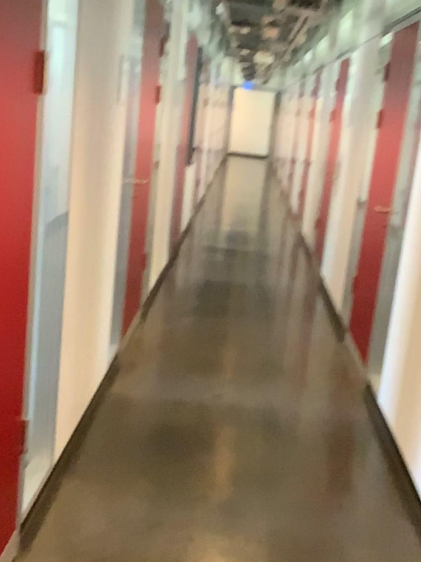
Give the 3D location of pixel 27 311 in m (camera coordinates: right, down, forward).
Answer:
(-0.56, 0.09, 2.57)

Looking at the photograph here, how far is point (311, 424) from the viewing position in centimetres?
420

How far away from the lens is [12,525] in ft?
8.39

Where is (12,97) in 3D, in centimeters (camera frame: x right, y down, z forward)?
(-49, -46, 212)

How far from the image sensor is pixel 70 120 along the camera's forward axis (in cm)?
291

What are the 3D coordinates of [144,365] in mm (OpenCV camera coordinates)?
(-384, 494, 4844)

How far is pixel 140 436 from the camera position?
12.6ft

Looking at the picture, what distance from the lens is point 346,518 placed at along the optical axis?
326 cm

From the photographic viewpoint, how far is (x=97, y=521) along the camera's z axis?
303 cm

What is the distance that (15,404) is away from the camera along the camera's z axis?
249cm

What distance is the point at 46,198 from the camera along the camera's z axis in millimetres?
2609

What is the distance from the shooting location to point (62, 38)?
8.65 feet
